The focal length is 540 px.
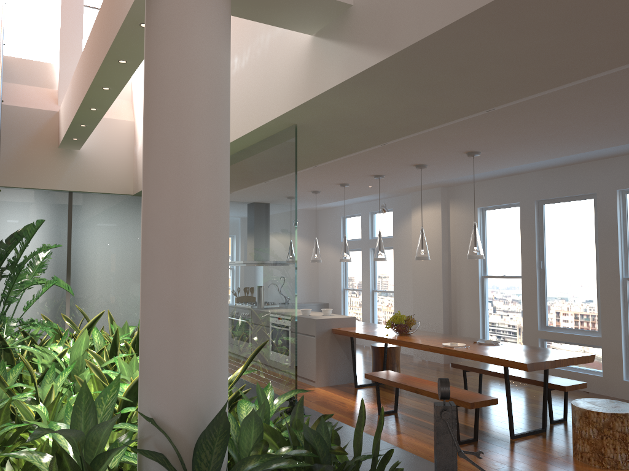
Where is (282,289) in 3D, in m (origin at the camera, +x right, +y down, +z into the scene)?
(-0.19, 0.31, 3.15)

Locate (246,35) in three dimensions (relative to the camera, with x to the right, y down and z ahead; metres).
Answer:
(-0.42, -1.23, 3.35)

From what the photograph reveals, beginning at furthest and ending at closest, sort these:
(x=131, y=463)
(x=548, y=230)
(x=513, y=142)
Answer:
(x=548, y=230)
(x=513, y=142)
(x=131, y=463)

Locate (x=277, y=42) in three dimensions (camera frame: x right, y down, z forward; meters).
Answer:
(-0.20, -1.05, 2.95)

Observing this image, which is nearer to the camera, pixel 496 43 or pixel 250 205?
pixel 496 43

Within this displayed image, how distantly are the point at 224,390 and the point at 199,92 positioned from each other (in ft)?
3.60

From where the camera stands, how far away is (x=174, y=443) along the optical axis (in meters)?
1.88

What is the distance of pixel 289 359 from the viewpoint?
9.99 feet

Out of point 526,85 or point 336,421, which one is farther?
point 336,421

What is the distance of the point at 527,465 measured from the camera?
4012 mm

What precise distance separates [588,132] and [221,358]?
366 cm

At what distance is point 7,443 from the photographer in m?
2.70

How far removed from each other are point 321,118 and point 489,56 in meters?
1.07

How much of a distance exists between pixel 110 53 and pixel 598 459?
4.30m

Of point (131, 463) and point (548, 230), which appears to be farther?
point (548, 230)

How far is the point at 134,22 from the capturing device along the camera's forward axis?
2.78m

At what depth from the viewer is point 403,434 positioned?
4.76 metres

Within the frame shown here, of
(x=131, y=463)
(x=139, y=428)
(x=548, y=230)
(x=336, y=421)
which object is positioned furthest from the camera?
(x=548, y=230)

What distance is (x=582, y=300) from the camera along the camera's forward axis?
21.5ft

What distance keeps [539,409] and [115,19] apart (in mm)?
5217

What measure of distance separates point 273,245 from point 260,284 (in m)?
0.29

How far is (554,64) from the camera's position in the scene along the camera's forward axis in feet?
7.15

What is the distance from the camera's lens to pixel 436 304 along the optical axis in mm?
8429
